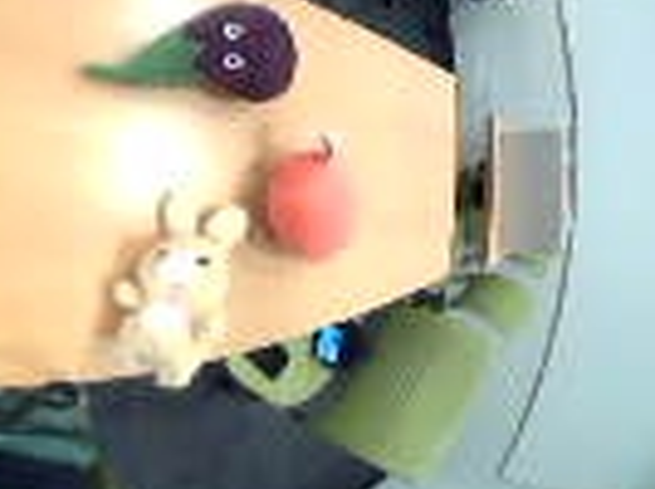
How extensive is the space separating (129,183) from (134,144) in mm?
37

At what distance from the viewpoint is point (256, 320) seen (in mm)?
471

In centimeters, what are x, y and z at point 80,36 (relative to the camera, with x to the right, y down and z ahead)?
(-20.0, -17.6, 23.0)

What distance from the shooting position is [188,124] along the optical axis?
0.335 meters

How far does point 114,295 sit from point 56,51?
23.4cm

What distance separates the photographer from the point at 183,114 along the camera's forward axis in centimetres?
32.9

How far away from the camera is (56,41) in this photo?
21.4 centimetres

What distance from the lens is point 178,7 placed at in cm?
29.6

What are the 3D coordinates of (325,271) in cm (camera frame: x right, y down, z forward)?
(-0.3, 3.9, 56.3)

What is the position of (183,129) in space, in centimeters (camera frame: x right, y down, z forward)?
(-13.7, -11.2, 33.2)

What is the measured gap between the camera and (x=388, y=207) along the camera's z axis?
0.682 m

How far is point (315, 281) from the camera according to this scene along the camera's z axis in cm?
54.7

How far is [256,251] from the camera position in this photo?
44.5 centimetres

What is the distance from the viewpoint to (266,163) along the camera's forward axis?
428 millimetres
